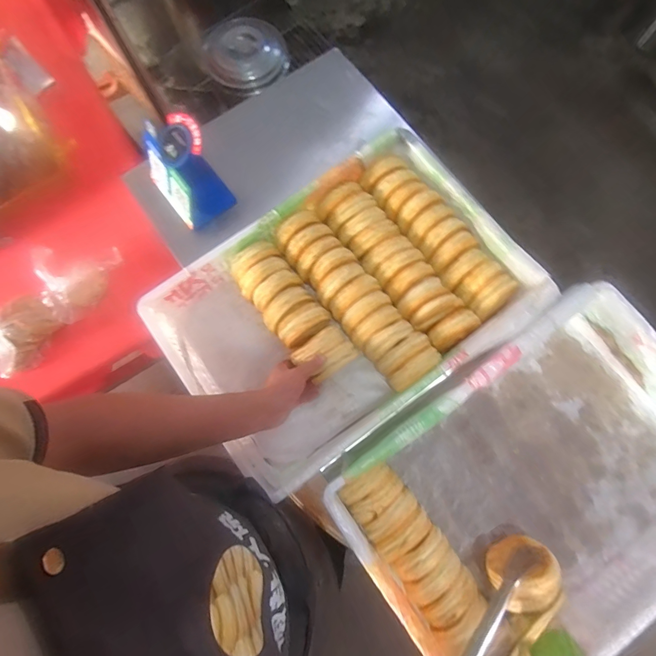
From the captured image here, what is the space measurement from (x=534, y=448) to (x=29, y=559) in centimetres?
73.3

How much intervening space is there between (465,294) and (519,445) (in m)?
0.293

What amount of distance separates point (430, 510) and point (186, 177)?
0.782 metres

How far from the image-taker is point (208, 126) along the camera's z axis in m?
0.918

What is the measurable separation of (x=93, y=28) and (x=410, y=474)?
191.6 cm

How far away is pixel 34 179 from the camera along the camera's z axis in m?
0.928

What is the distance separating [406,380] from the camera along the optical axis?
63.7 cm

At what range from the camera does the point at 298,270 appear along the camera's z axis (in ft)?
2.333

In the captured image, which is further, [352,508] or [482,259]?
[482,259]

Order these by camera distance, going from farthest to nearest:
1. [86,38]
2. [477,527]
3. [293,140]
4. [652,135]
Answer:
[652,135] > [86,38] > [293,140] > [477,527]

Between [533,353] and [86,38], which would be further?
[86,38]

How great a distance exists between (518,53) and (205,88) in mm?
1386

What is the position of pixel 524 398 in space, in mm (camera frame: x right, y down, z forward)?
(371, 132, 712)

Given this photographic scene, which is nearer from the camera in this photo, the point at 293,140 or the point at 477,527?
the point at 477,527

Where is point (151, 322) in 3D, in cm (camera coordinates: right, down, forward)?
(-30.9, -1.0, 65.9)

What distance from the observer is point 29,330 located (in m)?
0.813

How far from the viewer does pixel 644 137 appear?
1.698 meters

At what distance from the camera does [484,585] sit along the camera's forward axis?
63.7 cm

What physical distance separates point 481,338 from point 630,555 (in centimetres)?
43.6

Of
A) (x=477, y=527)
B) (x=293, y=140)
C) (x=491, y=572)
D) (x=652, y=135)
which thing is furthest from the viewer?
(x=652, y=135)

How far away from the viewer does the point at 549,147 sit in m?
1.714

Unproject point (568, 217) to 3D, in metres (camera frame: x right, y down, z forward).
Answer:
(1.077, -0.494, 1.692)

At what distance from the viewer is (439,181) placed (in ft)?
2.304
